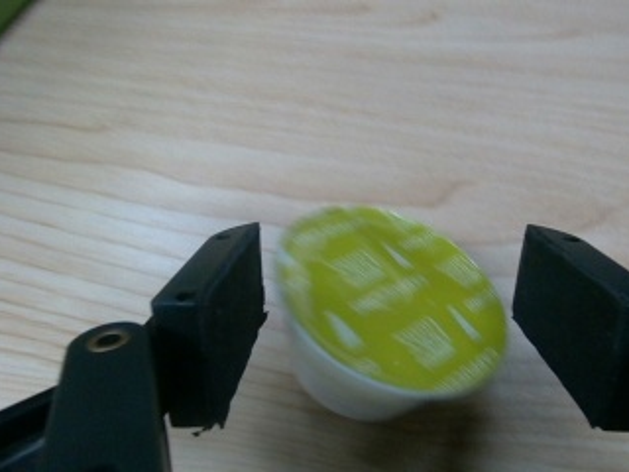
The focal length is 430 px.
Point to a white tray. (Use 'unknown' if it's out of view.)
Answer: unknown
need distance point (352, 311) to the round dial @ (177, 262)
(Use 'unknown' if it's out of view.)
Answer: unknown
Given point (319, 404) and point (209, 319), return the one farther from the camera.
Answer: point (319, 404)
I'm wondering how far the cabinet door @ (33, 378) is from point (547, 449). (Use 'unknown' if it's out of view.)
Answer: unknown
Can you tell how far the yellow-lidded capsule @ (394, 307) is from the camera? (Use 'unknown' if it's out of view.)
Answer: 7.4cm
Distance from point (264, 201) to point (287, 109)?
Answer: 4.4cm
